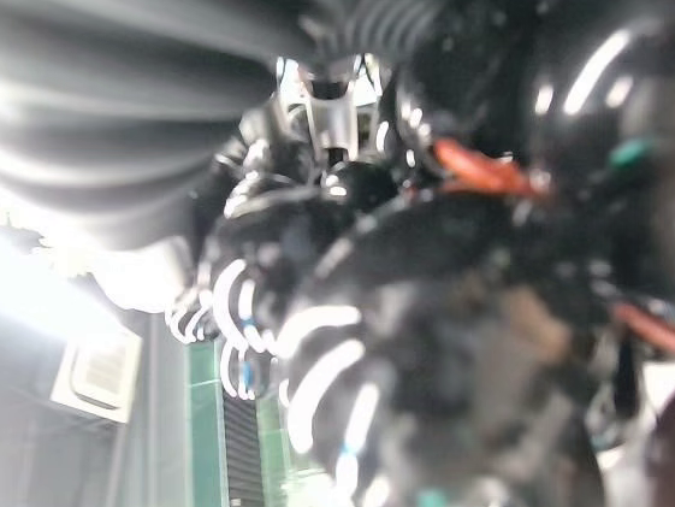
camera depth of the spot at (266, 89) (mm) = 64
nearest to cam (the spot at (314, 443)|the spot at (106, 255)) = spot at (314, 443)
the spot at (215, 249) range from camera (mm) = 85
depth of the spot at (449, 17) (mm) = 66
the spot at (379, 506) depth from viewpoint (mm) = 46
